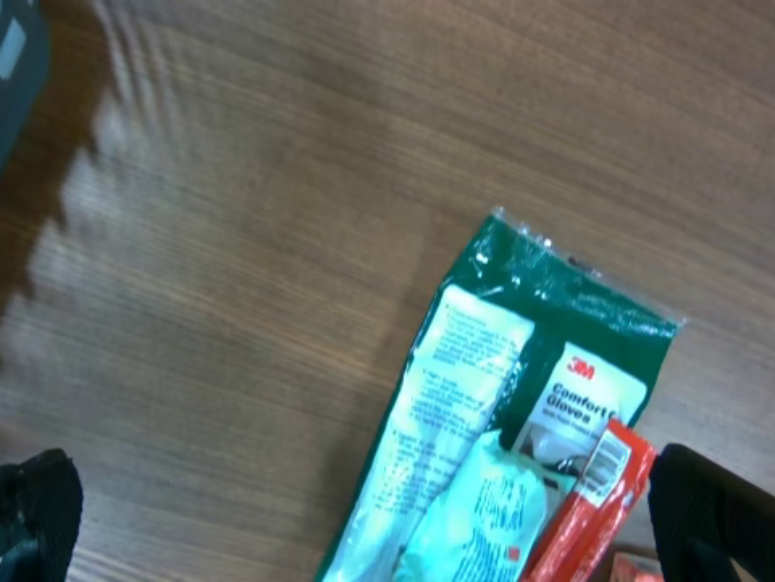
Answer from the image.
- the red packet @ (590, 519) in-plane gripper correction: 0.098 metres to the right, then 0.126 metres down.
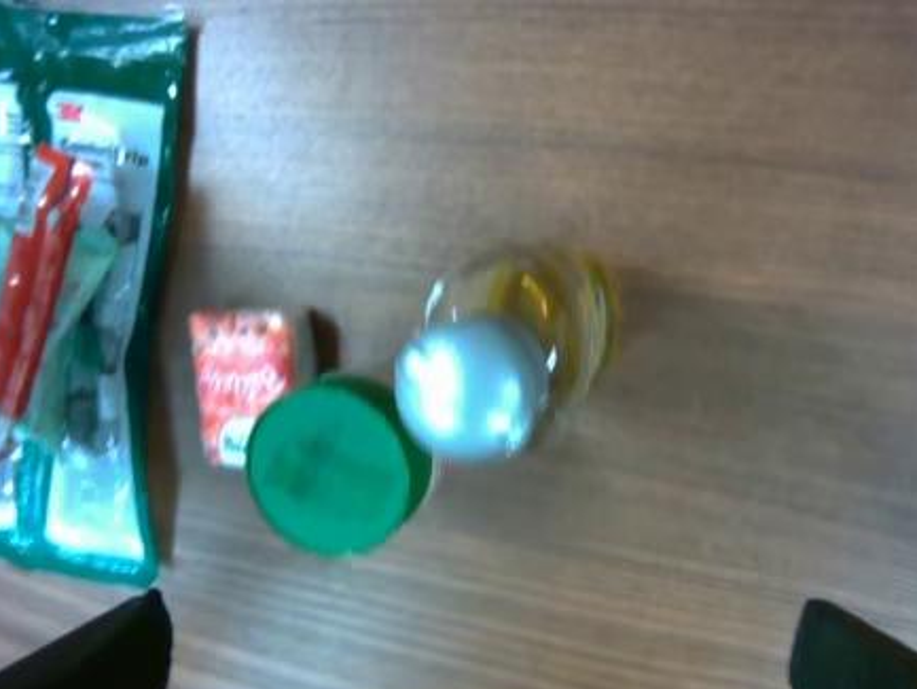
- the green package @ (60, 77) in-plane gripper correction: 0.205 metres to the left, then 0.068 metres up.
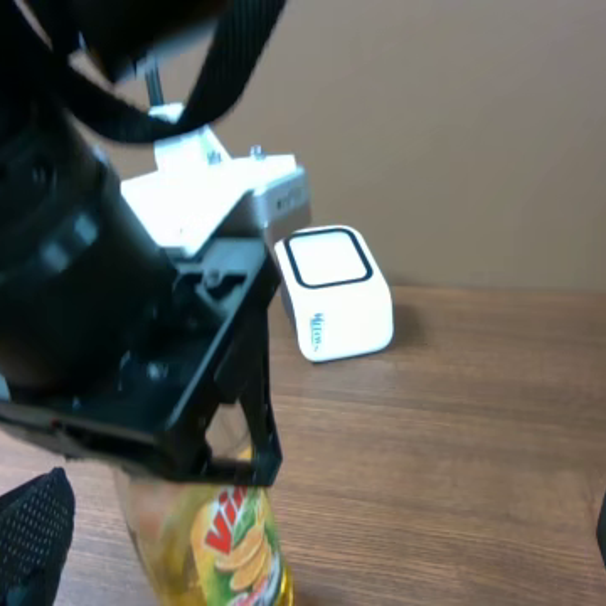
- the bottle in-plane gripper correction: 0.048 metres to the left, then 0.082 metres down.
